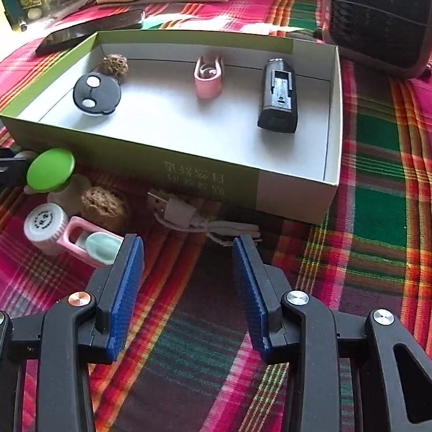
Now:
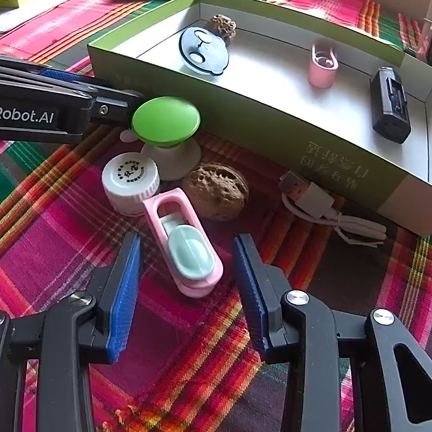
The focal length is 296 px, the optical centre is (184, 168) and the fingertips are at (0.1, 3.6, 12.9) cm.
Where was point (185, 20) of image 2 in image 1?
[88, 65]
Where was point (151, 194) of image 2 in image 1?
[61, 233]
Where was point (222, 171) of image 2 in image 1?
[101, 201]
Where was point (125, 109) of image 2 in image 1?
[5, 173]
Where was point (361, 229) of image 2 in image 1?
[230, 231]
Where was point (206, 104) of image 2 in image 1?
[85, 148]
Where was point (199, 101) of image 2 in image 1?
[79, 147]
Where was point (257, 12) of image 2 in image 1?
[151, 40]
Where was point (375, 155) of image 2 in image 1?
[227, 160]
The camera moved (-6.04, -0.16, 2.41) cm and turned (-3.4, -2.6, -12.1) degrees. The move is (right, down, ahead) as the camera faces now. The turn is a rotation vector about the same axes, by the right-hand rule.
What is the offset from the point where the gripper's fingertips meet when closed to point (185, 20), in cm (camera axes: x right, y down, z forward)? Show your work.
Same point in image 1: (88, 65)
Lens distortion: too large to triangulate
Depth ≈ 25.7 cm
Right of the camera ≈ 0.1 cm
Down from the camera ≈ -14.1 cm
Offset = (right, down, depth) - fingertips = (0.1, -14.1, 25.7) - (0.1, 3.6, 12.9) = (0.0, -17.7, 12.8) cm
Is that point where the fingertips would close? no
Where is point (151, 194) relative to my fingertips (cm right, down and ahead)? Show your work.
Same point in image 1: (61, 233)
Lens distortion: too large to triangulate
Depth ≈ 13.5 cm
Right of the camera = (x - centre x) × depth / focal length = (151 - 184) × 13.5 / 296 = -1.5 cm
Down from the camera = (y - centre y) × depth / focal length = (194 - 168) × 13.5 / 296 = 1.2 cm
Offset = (right, down, depth) - fingertips = (-1.5, 1.2, 13.5) - (0.1, 3.6, 12.9) = (-1.6, -2.4, 0.6) cm
Is that point where the fingertips would close? no
